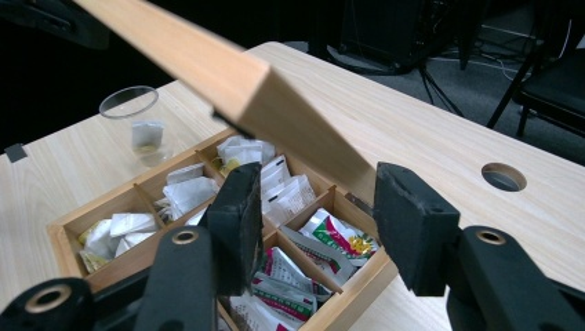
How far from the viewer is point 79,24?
19.3cm

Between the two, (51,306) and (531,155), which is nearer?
(51,306)

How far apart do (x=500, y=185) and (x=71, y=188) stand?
55.9 centimetres

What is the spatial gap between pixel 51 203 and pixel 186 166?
0.21 metres

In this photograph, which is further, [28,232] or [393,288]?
[28,232]

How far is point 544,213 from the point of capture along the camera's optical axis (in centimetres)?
33.5

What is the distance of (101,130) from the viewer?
0.49 metres

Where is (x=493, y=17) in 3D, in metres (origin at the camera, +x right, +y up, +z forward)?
(1.305, 0.959, 1.927)

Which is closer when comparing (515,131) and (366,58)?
(515,131)

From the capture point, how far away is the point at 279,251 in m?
0.23

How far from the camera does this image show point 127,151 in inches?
17.73

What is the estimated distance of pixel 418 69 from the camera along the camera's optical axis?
5.902 feet

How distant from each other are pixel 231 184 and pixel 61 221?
0.890 ft

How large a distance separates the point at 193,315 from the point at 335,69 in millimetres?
595

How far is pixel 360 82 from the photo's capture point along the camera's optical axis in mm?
554

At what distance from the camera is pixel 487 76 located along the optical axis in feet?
5.66

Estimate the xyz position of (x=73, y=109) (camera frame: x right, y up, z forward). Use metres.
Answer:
(-0.614, 0.156, 0.838)

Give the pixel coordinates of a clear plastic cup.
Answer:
(141, 124)
